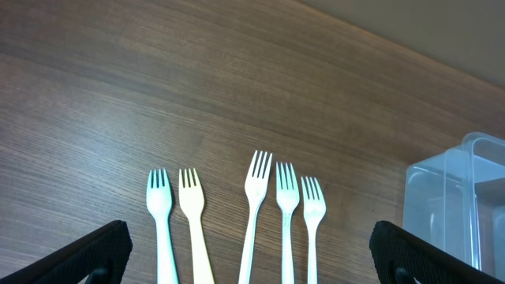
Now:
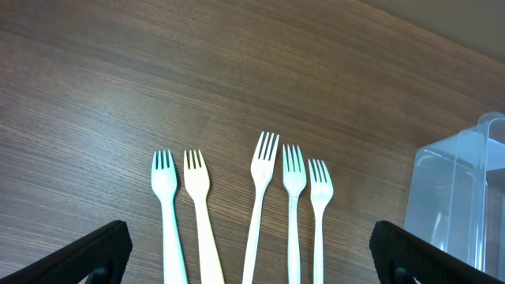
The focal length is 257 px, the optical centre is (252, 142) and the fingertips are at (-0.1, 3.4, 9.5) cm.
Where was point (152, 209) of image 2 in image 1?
[147, 228]
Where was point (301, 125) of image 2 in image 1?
[293, 143]
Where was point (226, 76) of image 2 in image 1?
[220, 96]
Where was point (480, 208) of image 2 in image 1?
[469, 222]
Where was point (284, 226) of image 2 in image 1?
[278, 243]
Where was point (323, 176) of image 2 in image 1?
[315, 193]
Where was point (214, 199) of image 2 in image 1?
[208, 218]
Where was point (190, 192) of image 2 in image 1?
[185, 210]
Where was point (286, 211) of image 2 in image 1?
[279, 228]
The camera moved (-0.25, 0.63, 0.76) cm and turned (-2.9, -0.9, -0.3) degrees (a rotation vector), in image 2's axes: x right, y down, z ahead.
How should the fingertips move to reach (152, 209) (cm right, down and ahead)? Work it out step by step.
In image 1: (147, 228)
Lens distortion: small
With the camera's turn undone = (147, 228) rotated by (2.9, 0.9, 0.3) degrees = (153, 213)
Parallax in y = 213 − 209 = 4 px, too small to triangulate
Estimated depth ≈ 26.9 cm
Right of the camera ≈ -10.6 cm
Down from the camera ≈ 7.1 cm
Offset = (right, down, depth) − fingertips = (-10.6, 7.1, 26.9) − (-0.1, 3.4, 9.5) = (-10.5, 3.7, 17.4) cm
Between the fingers? no
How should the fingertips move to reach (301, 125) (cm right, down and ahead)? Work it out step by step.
In image 1: (293, 143)
Lens distortion: small
With the camera's turn undone = (293, 143) rotated by (2.9, 0.9, 0.3) degrees = (297, 130)
Parallax in y = 130 − 125 = 5 px, too small to triangulate
Estimated depth ≈ 32.8 cm
Right of the camera = (x − centre x) × depth ÷ focal length = (301 − 252) × 32.8 ÷ 257 = 6.3 cm
Down from the camera = (y − centre y) × depth ÷ focal length = (125 − 142) × 32.8 ÷ 257 = -2.2 cm
Offset = (right, down, depth) − fingertips = (6.3, -2.2, 32.8) − (-0.1, 3.4, 9.5) = (6.4, -5.6, 23.3) cm
Between the fingers? no
